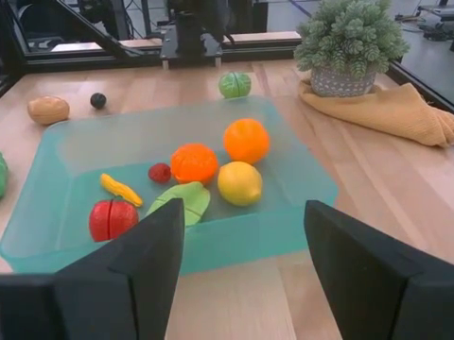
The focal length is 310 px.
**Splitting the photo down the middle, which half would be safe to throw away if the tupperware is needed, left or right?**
right

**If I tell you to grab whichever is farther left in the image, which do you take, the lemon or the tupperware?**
the tupperware

